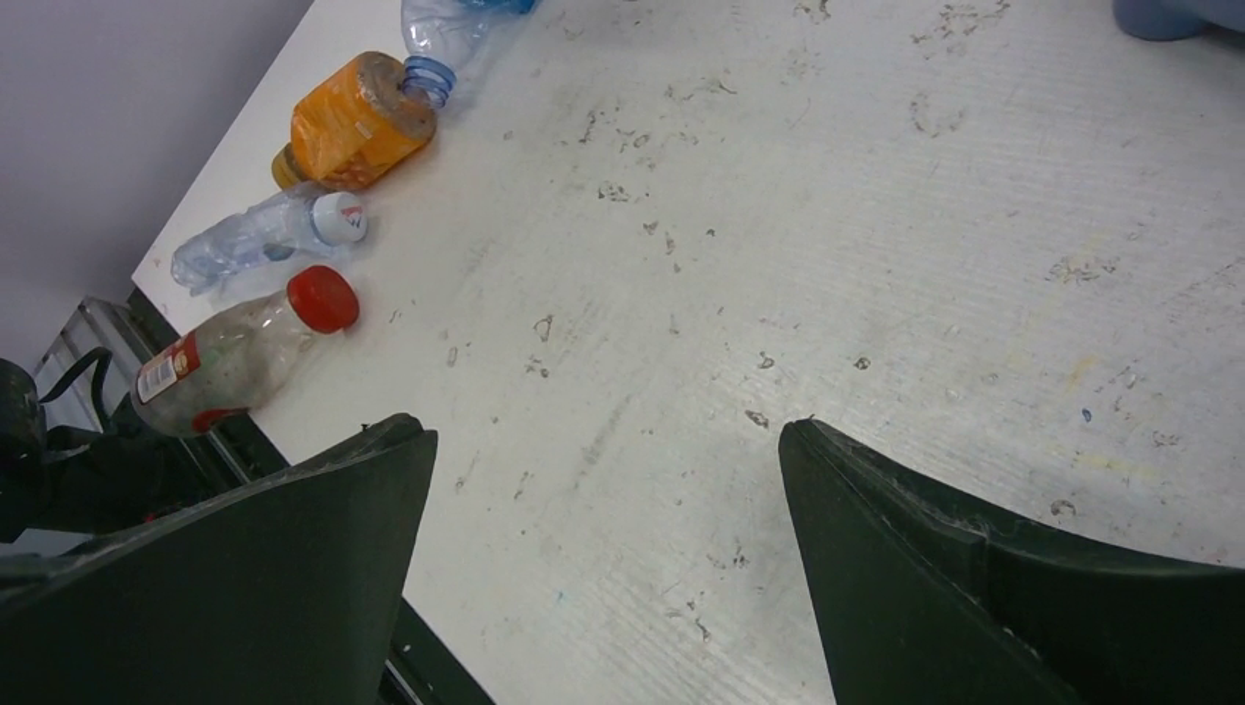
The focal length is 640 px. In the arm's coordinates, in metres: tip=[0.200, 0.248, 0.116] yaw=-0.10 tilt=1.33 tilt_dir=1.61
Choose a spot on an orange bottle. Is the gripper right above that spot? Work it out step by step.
Orange bottle: pixel (360, 125)
Going straight down, the gripper lands at: (755, 507)
Gap right in the picture ≈ -0.213 m
Gap up in the picture ≈ 0.243 m
Picture right, in the arm's axes = (cos(yaw), sin(yaw)) = (cos(-0.10), sin(-0.10)) = (0.995, -0.100)
Picture up, in the arm's axes = (-sin(yaw), cos(yaw)) = (0.100, 0.995)
Move = gap right × picture right + gap up × picture up = -0.213 × (0.995, -0.100) + 0.243 × (0.100, 0.995) = (-0.188, 0.263) m
Target = tip + move = (0.200, 0.248) + (-0.188, 0.263) = (0.012, 0.511) m
Distance to move = √((-0.188)² + 0.263²) = 0.323 m
Lined up (within 0.02 m)? 0.323 ≥ 0.02, so no
